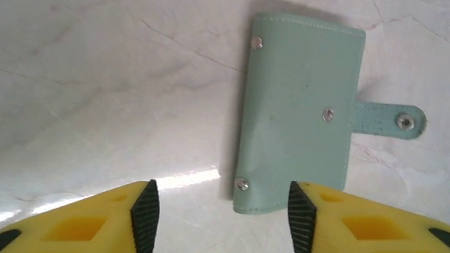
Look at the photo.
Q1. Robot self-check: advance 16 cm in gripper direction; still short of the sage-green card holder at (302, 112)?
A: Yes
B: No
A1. B: No

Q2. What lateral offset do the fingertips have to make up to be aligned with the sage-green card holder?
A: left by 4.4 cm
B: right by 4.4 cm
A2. B: right by 4.4 cm

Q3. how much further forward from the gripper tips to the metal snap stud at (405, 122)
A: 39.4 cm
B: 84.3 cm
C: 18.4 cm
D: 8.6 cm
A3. D: 8.6 cm

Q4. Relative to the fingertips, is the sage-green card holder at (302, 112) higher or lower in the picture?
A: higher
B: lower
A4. A: higher

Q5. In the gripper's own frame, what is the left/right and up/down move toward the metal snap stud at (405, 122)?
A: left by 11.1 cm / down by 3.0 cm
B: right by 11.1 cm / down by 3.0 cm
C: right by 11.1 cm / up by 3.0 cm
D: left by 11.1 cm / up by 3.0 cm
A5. B: right by 11.1 cm / down by 3.0 cm

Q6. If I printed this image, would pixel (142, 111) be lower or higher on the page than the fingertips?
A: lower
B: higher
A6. B: higher

